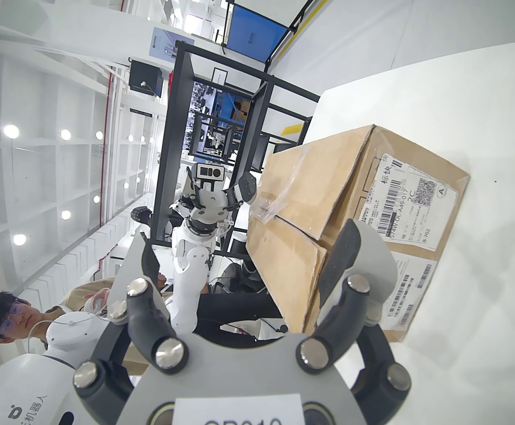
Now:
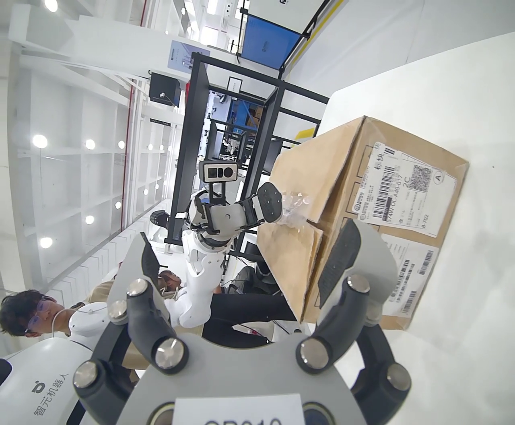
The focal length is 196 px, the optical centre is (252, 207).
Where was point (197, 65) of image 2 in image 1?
[181, 54]
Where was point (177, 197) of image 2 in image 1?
[160, 192]
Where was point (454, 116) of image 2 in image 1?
[457, 127]
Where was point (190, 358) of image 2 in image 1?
on the gripper
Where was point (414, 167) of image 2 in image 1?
[420, 181]
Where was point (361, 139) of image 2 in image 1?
[368, 150]
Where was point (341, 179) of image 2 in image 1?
[345, 192]
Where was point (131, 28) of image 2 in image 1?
[111, 13]
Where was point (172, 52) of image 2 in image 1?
[153, 39]
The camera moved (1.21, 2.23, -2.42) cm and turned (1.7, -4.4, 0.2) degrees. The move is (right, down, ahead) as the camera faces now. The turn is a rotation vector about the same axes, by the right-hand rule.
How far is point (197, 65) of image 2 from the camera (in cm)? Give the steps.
In image 1: (181, 54)
Lens distortion: too large to triangulate
Depth by eye ≈ 71.1 cm
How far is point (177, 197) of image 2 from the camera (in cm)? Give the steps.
In image 1: (160, 192)
Lens distortion: small
Corrected for the turn = (160, 192) rotated by (-1.7, 4.4, -0.2) degrees = (178, 199)
Parallax in y = 199 − 197 = 2 px, too small to triangulate
Depth by eye ≈ 84.4 cm
